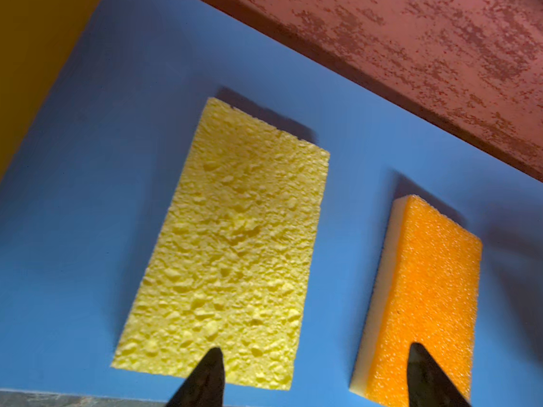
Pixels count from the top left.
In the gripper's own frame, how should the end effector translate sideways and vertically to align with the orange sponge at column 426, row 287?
6.7 cm right, then 5.7 cm down
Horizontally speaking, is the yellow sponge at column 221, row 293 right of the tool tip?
nope
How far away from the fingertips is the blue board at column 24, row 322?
11.9 cm
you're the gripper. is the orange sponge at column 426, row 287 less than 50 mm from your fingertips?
nope
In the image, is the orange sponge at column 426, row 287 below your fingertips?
nope
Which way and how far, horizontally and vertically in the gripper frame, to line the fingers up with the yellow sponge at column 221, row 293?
4.3 cm left, then 2.2 cm down
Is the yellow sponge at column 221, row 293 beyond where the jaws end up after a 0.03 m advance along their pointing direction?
yep
